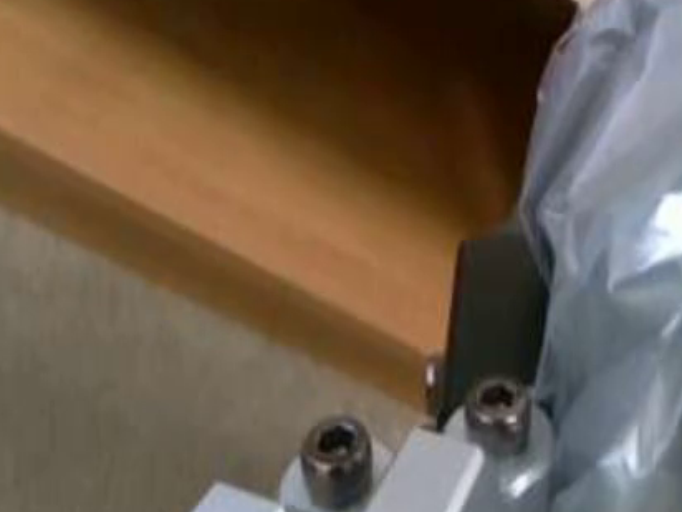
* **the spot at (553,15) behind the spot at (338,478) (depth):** 22.5 in
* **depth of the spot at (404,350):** 19.3 in
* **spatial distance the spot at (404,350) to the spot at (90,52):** 8.5 in
